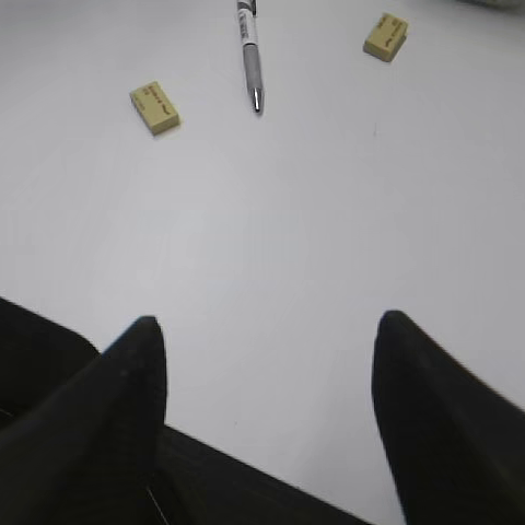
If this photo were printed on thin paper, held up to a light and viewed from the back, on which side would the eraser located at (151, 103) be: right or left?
right
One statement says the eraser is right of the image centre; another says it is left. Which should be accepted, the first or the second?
the second
